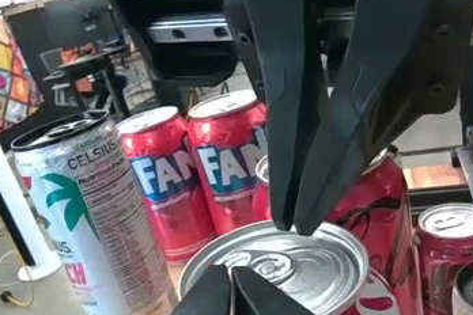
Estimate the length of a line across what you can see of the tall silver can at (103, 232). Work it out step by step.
True size ≈ 5.0 cm
Edges: (59, 252), (145, 215)
Size in pixels = √((145 - 59)² + (252 - 215)²) = 94 px
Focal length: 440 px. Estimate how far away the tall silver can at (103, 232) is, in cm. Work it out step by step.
Depth = focal length × true size / size in pixels = 440 × 5.0 / 94 = 23.4 cm
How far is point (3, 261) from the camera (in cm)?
294.0
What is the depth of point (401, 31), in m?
0.12
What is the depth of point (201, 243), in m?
0.36
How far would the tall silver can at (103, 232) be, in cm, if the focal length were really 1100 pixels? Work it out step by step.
Depth = focal length × true size / size in pixels = 1100 × 5.0 / 94 = 58.5 cm
